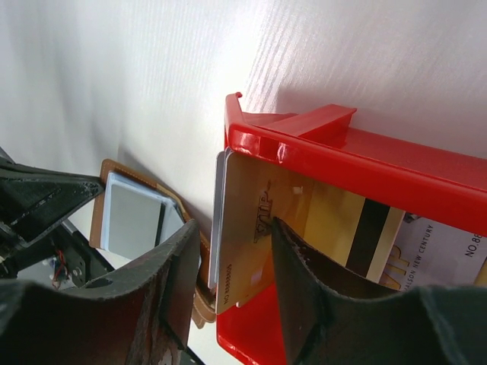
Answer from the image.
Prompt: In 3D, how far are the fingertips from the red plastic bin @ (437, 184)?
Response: Distance from the claw tips to the red plastic bin @ (437, 184) is estimated at 9 centimetres.

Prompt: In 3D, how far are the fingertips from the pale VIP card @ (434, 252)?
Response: Distance from the claw tips to the pale VIP card @ (434, 252) is estimated at 10 centimetres.

